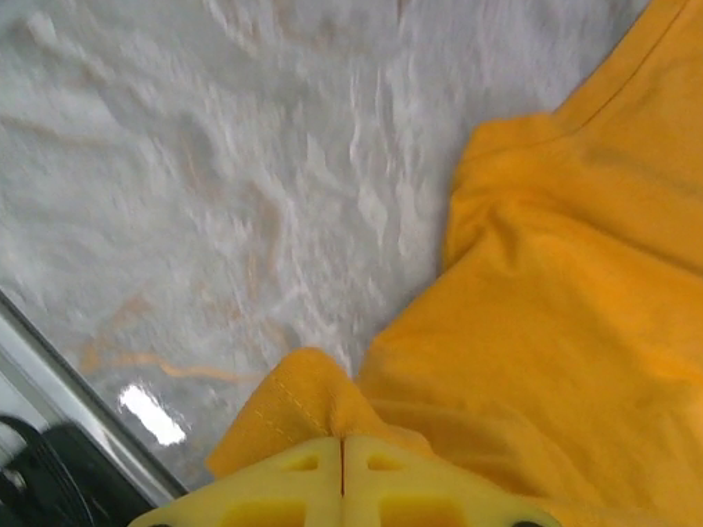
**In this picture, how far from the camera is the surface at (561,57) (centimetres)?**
Approximately 28.7 cm.

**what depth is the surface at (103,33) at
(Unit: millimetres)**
Close to 269 mm.

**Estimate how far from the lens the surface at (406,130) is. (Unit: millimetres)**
277 mm.

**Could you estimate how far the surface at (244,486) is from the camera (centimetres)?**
Close to 7.2 cm.

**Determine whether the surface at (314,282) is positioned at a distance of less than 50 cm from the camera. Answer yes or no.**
yes

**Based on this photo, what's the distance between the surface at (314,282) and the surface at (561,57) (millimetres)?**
Approximately 175 mm.

